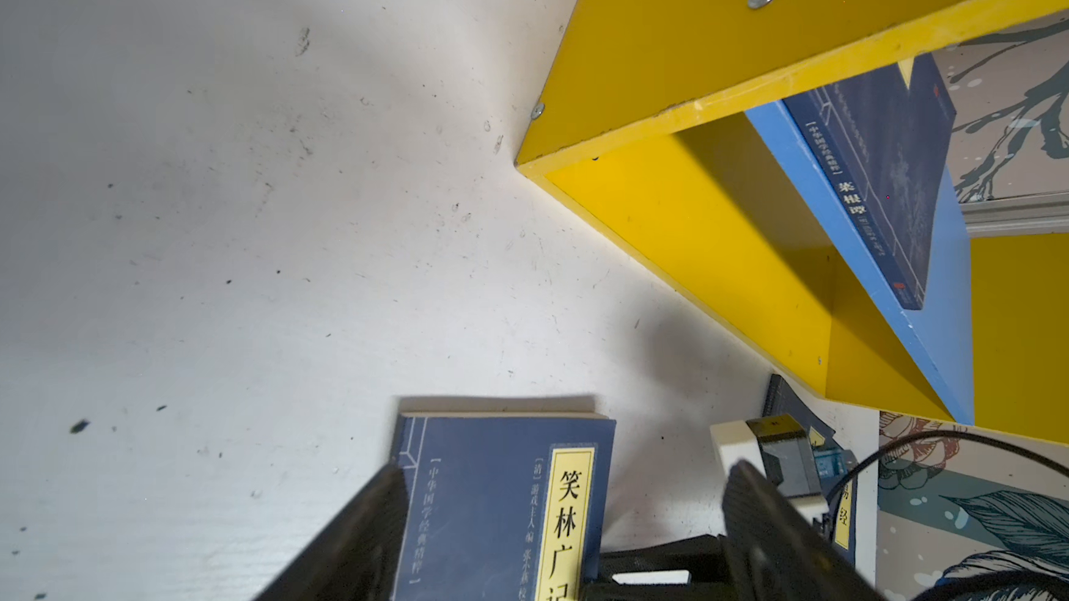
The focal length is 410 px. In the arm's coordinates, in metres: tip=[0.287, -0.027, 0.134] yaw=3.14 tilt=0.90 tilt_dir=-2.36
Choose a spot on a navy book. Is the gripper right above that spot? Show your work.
Navy book: at (503, 474)
Where the gripper would land: (377, 395)
Offset right in the picture ~ 0.060 m
Offset up in the picture ~ -0.044 m
Picture right, in the arm's axes = (cos(yaw), sin(yaw)) = (cos(3.14), sin(3.14)) = (-1.000, 0.002)
Picture up, in the arm's axes = (-sin(yaw), cos(yaw)) = (-0.002, -1.000)
Move = offset right * picture right + offset up * picture up = 0.060 * (-1.000, 0.002) + (-0.044) * (-0.002, -1.000) = (-0.060, 0.044) m
Goal = tip + move = (0.287, -0.027) + (-0.060, 0.044) = (0.227, 0.017) m
Distance to move = sqrt((-0.060)**2 + 0.044**2) = 0.074 m
Lined up (within 0.02 m)? 0.074 >= 0.02, so no
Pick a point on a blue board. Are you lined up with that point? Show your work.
Blue board: at (935, 332)
Where the gripper would land: (377, 395)
Offset right in the picture ~ 0.353 m
Offset up in the picture ~ 0.014 m
Picture right, in the arm's axes = (cos(yaw), sin(yaw)) = (cos(3.14), sin(3.14)) = (-1.000, 0.002)
Picture up, in the arm's axes = (-sin(yaw), cos(yaw)) = (-0.002, -1.000)
Move = offset right * picture right + offset up * picture up = 0.353 * (-1.000, 0.002) + 0.014 * (-0.002, -1.000) = (-0.353, -0.013) m
Goal = tip + move = (0.287, -0.027) + (-0.353, -0.013) = (-0.066, -0.040) m
Distance to move = sqrt((-0.353)**2 + (-0.013)**2) = 0.353 m
Lined up (within 0.02 m)? 0.353 >= 0.02, so no
